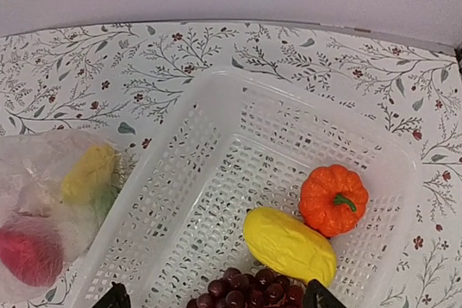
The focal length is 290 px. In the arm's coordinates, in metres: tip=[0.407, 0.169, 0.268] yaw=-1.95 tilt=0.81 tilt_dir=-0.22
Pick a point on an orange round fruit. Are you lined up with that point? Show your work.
Orange round fruit: pixel (333, 200)
Where the gripper would land, going straight down: (252, 264)
Error right in the picture ≈ 0.092 m
Error up in the picture ≈ 0.063 m
Picture right, in the arm's axes = (cos(yaw), sin(yaw)) = (cos(-1.95), sin(-1.95)) = (-0.370, -0.929)
Picture up, in the arm's axes = (-sin(yaw), cos(yaw)) = (0.929, -0.370)
Move = error right · picture right + error up · picture up = 0.092 · (-0.370, -0.929) + 0.063 · (0.929, -0.370) = (0.024, -0.109) m
New position = tip + move = (0.407, 0.169) + (0.024, -0.109) = (0.431, 0.060) m
Distance to move = √(0.024² + (-0.109)²) = 0.112 m
Lined up (within 0.02 m)? 0.112 ≥ 0.02, so no
